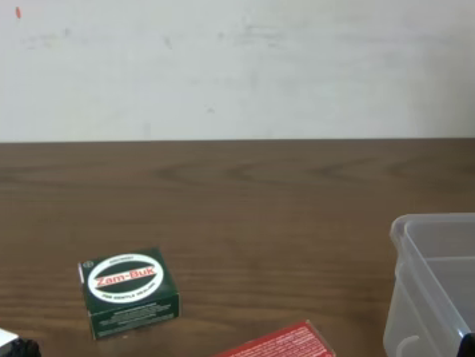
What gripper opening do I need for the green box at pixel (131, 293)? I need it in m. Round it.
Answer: 0.06
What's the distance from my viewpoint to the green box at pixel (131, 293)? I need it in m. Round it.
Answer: 0.31
